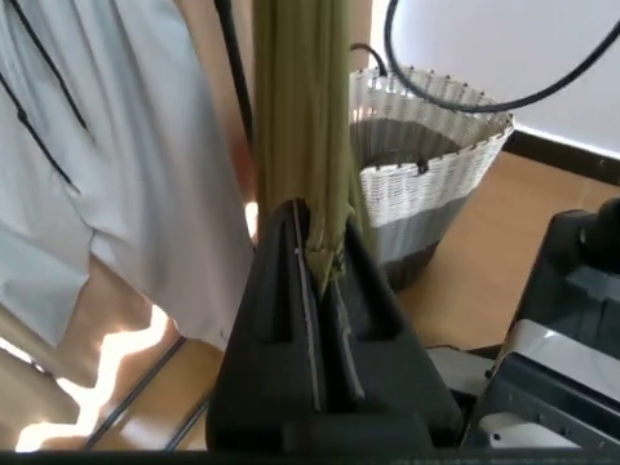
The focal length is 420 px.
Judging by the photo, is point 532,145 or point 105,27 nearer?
point 105,27

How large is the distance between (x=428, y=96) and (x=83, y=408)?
3.461ft

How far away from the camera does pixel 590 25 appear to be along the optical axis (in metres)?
1.067

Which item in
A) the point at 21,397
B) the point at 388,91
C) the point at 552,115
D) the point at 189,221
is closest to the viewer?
the point at 189,221

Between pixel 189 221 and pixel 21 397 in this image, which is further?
pixel 21 397

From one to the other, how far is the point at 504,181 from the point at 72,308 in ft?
3.892

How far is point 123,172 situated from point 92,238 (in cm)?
18.3

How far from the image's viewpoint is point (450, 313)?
103.0 cm

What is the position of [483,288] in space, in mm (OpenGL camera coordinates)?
(422, -138, -1070)

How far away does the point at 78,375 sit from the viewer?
904mm

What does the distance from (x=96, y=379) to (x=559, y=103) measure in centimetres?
144.2

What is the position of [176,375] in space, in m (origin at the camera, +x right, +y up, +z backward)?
(-0.323, -0.345, -0.999)

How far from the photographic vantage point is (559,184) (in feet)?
4.258

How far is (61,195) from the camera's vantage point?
1.624ft

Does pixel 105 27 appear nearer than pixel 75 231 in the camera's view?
Yes

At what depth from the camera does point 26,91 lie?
379 mm

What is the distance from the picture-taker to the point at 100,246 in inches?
23.86

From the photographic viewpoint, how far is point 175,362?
3.336 feet

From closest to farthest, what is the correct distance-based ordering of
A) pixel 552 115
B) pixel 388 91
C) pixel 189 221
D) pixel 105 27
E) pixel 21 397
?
pixel 105 27
pixel 189 221
pixel 21 397
pixel 388 91
pixel 552 115

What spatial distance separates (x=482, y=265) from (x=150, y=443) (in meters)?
0.902

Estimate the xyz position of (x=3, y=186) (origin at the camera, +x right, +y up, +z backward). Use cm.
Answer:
(-39.1, 5.9, -50.7)

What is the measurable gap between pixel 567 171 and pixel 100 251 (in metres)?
1.319

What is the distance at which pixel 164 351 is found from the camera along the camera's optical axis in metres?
1.028
